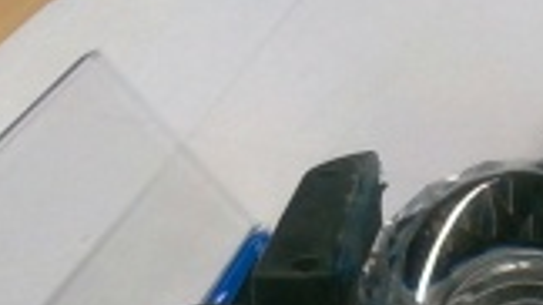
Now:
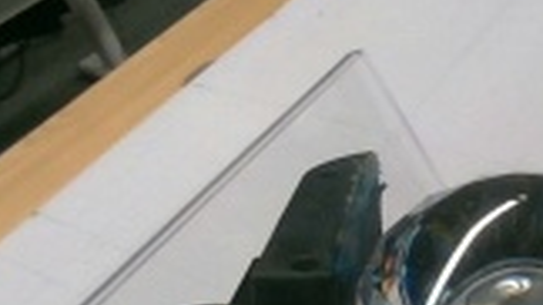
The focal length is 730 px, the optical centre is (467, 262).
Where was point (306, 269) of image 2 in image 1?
on the gripper
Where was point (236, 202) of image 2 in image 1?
out of view
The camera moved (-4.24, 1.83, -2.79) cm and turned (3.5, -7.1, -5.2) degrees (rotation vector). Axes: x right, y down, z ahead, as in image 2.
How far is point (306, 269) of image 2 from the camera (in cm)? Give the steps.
Same point in image 1: it moves with the camera, so can't triangulate
Estimated depth ~ 8.6 cm
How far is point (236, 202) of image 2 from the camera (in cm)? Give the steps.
Same point in image 1: out of view, so can't triangulate
Estimated depth ~ 23.8 cm
